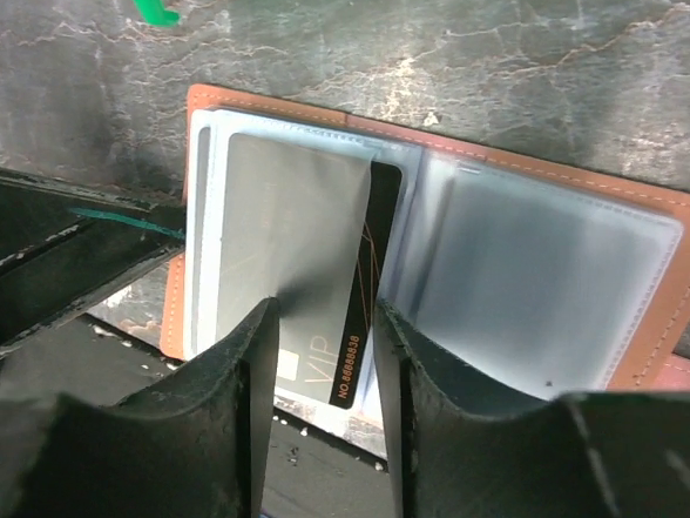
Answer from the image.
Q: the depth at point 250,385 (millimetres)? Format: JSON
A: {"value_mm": 93}
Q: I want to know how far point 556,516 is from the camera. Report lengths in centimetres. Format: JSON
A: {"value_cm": 4.0}
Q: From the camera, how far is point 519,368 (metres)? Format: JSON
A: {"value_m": 0.143}
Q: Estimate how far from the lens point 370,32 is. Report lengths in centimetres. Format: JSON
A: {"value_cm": 12.9}
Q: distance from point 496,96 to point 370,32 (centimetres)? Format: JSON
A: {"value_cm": 4.0}
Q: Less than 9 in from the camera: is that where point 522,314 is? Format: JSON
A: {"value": true}
